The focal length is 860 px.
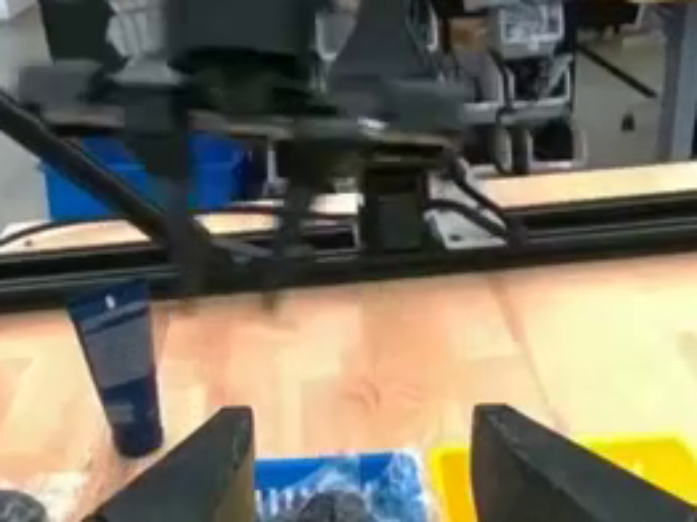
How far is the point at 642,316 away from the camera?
1.919 feet

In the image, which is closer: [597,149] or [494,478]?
[494,478]

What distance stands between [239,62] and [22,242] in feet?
1.595

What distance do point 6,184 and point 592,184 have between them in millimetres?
2835

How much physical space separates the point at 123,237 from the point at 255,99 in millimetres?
425

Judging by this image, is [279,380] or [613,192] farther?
[613,192]

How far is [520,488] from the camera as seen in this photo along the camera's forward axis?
0.089m

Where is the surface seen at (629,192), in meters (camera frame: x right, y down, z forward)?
(0.238, -0.058, 0.758)

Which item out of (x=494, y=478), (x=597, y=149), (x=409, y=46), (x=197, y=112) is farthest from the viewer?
(x=597, y=149)

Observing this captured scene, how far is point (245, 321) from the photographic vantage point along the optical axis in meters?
0.610

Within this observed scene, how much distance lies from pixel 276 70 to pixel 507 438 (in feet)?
0.858

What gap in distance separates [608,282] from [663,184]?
0.177 meters

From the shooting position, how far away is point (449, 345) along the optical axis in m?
0.565

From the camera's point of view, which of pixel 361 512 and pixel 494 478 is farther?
pixel 361 512

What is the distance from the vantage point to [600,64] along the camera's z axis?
384.8 centimetres

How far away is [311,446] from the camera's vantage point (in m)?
0.476

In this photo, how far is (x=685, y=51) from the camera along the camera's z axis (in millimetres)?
2469

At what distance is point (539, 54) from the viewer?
7.309ft

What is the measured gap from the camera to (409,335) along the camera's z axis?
0.582 metres

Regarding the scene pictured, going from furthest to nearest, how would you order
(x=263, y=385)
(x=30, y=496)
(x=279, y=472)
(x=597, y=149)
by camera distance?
(x=597, y=149) > (x=263, y=385) > (x=30, y=496) > (x=279, y=472)

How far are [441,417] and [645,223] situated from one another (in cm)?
27.8

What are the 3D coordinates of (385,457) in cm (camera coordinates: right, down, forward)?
(1.5, 8.5, 37.0)

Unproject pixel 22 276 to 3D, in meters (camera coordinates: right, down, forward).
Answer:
(-0.264, 0.013, 0.671)
